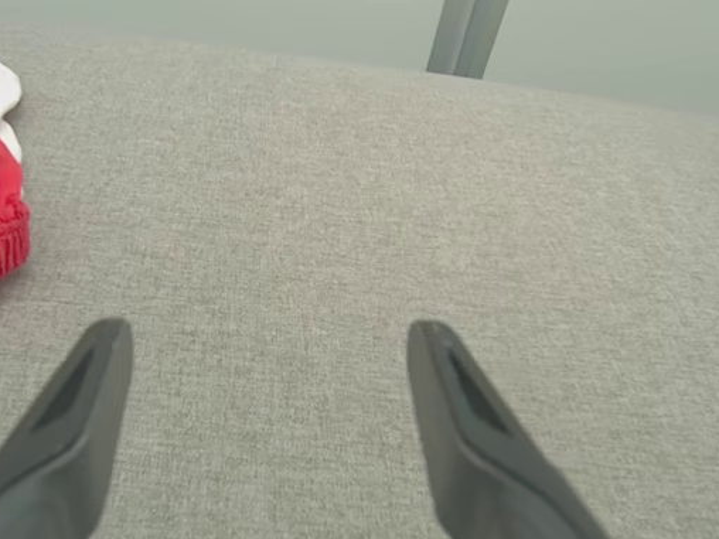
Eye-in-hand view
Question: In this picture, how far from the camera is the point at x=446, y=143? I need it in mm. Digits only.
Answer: 357

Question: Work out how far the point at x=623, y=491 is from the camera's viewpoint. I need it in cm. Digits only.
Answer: 20.9

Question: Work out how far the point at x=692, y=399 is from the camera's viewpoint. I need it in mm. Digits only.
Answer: 243

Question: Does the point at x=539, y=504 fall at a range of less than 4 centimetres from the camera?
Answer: No

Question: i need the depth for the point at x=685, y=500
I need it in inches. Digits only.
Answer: 8.3

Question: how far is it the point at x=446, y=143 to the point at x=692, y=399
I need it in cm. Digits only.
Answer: 16.9

